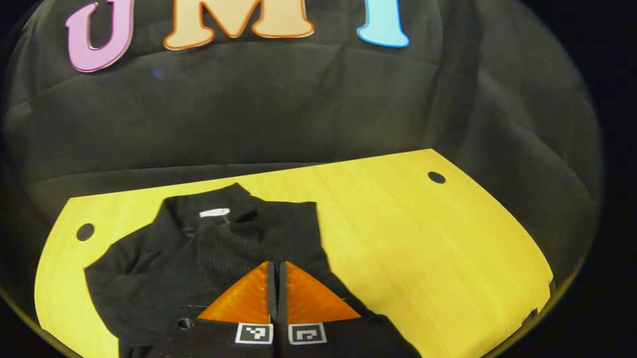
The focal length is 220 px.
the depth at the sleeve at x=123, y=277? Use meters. The camera is 0.174 m from the sleeve at x=123, y=277.
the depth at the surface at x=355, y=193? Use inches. I'd estimate 15.8 in.
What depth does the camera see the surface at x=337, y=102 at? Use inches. The surface at x=337, y=102 sits about 20.0 in away.
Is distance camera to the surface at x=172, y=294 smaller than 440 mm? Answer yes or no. Yes
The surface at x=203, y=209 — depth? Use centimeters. 31.6 cm from the camera.
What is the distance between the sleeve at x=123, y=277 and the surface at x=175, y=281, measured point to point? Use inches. I get 3.6 in.
